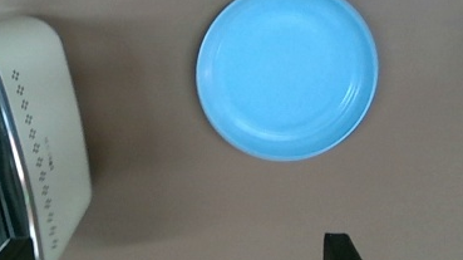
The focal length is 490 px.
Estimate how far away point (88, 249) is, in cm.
60.1
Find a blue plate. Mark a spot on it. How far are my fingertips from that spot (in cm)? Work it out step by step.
Where the fingertips would meet: pixel (183, 244), depth ≈ 16.4 cm
Blue plate: pixel (286, 70), depth ≈ 55.0 cm
Forward = object depth − fingertip depth = 55.0 − 16.4 = 38.6 cm
Right of the fingertips ≈ 9.3 cm
Down from the fingertips ≈ -5.0 cm
Total distance = √(forward² + right² + down²) = √(38.6² + 9.3² + (-5.0)²) = 40.0 cm
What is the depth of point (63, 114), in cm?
49.8
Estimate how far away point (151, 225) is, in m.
0.595
